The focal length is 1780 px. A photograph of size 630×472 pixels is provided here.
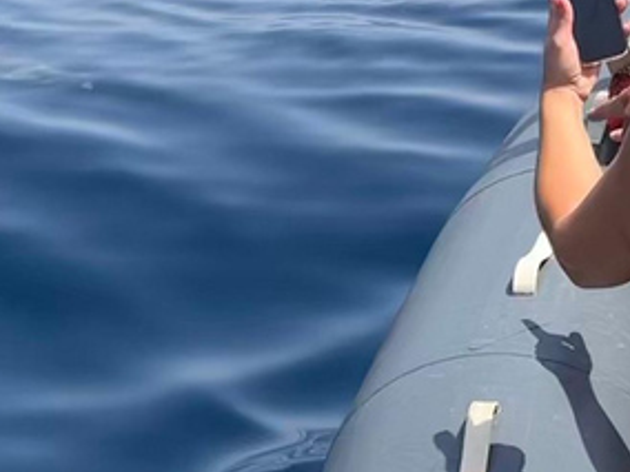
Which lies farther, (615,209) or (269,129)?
(269,129)

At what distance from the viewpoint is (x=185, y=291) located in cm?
584

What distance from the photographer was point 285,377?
5.30 metres

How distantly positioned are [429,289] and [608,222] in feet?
5.64

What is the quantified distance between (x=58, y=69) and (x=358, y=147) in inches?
68.8

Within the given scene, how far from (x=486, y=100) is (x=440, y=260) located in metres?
3.12

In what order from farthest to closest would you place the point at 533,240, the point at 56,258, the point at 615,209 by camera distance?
the point at 56,258 > the point at 533,240 > the point at 615,209

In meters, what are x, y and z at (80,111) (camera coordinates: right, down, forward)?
(-0.98, -0.52, 7.50)

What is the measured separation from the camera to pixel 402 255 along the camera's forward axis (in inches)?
238

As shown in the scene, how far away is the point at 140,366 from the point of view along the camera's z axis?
540 centimetres

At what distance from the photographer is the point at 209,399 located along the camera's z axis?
17.0ft

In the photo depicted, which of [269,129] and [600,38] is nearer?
[600,38]

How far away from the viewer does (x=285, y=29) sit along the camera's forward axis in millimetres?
8499

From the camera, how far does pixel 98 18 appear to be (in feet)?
29.0

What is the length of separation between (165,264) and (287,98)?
1703 millimetres

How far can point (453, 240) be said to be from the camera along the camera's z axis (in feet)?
14.8

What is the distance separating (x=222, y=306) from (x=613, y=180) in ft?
10.7

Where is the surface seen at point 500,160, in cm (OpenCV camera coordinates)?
(52, -21, 494)

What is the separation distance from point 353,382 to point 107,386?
730 mm

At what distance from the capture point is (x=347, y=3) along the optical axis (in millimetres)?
8935

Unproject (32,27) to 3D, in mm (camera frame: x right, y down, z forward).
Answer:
(-1386, -1023, 8747)

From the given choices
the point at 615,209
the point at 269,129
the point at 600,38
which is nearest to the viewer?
the point at 615,209
